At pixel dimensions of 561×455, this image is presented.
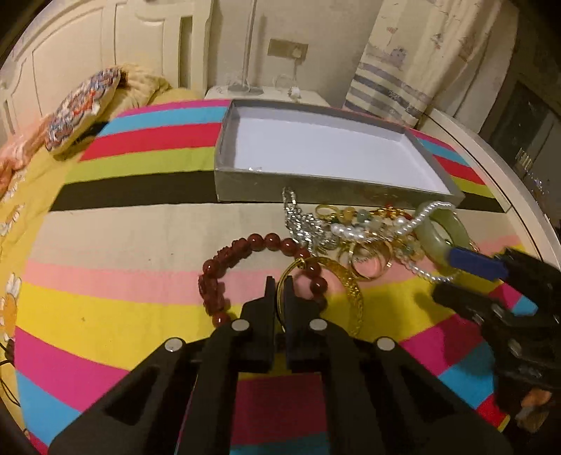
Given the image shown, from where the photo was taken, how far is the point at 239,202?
0.576ft

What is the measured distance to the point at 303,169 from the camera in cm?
21.2

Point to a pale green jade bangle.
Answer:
(434,235)

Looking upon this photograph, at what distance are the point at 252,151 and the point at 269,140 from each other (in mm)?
32

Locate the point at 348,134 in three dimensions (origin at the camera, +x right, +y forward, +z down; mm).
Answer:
(102, 286, -143)

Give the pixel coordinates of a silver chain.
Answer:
(292, 214)

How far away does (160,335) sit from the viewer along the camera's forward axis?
10.4cm

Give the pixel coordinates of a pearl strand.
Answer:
(423,214)

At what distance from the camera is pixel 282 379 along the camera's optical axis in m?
0.101

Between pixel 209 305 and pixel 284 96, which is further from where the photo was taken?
pixel 284 96

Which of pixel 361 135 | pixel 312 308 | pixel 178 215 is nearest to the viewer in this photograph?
pixel 312 308

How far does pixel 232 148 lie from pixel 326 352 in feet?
0.699

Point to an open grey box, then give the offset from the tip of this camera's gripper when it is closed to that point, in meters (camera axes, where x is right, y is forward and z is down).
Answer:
(315, 194), offset (0.030, 0.046, -0.065)

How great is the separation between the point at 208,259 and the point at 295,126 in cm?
22.4

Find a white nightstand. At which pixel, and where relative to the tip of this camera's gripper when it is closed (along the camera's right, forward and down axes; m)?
(266, 94), offset (-0.053, 0.627, -0.589)

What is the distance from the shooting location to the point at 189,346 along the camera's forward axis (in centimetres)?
7.1

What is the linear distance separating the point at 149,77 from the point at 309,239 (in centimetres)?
92.8

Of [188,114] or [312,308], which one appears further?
[188,114]

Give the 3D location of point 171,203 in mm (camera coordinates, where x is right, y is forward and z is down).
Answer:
(-90, 164, -22)

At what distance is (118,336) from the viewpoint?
9.5 cm

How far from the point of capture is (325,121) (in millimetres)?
287

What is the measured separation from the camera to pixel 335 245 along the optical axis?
15.6cm

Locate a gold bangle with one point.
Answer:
(352,294)
